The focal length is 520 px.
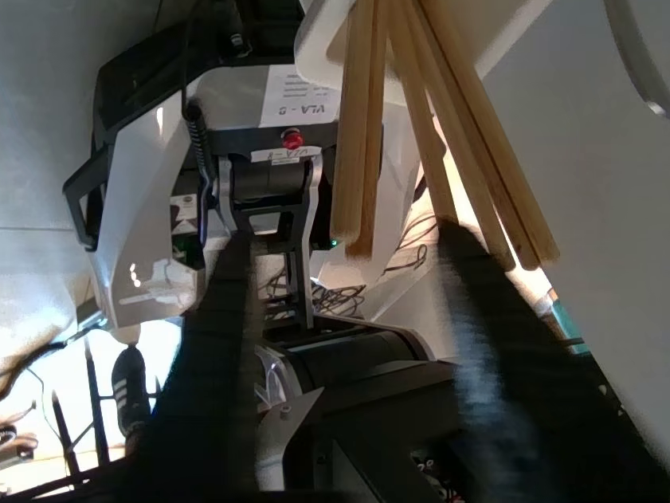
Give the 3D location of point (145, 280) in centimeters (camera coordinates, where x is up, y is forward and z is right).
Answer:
(-4.9, 86.0, -32.5)

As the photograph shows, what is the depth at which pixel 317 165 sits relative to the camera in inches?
31.98

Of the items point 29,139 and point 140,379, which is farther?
point 140,379

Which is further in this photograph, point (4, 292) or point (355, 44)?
point (4, 292)

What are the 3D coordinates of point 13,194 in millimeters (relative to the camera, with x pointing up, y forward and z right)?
(105, 920, -597)

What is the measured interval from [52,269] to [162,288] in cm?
40.2

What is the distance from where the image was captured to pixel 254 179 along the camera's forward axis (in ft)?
2.605

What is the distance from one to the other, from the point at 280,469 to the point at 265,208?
19.11 inches

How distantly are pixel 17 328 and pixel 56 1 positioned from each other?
92.8 cm

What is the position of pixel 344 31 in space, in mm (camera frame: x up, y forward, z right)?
(74, 176, 3)

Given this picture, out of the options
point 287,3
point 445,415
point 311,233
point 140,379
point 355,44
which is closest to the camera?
point 355,44

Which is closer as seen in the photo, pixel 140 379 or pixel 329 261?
pixel 329 261

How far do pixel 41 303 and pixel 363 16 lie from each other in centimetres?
129.0

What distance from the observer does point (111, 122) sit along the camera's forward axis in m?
0.623

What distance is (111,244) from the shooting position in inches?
30.28

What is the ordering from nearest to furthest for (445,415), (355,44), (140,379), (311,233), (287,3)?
(355,44)
(445,415)
(287,3)
(311,233)
(140,379)

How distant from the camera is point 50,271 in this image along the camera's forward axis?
113.2 centimetres

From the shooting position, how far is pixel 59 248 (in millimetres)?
1079

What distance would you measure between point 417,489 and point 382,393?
0.104 meters

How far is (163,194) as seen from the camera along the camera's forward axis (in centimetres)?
71.6

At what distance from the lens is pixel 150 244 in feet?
2.631

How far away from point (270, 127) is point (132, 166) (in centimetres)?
18.5

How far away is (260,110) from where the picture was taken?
639 millimetres
